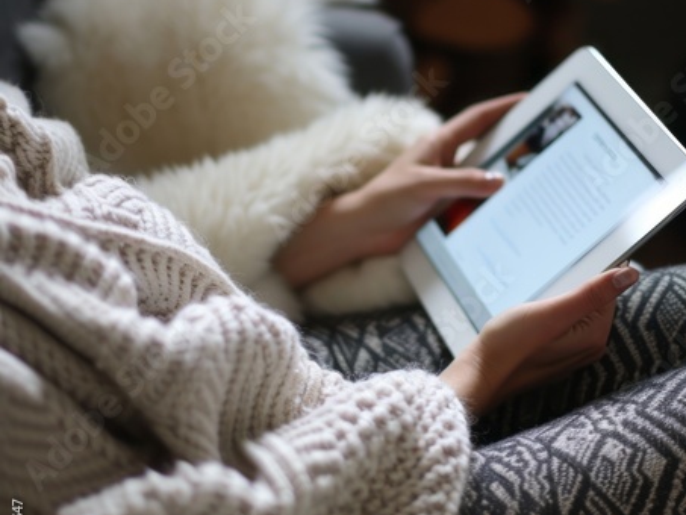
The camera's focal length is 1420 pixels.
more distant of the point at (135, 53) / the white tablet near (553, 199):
The point at (135, 53)
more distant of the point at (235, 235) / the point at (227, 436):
The point at (235, 235)
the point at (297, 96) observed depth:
102.1 centimetres
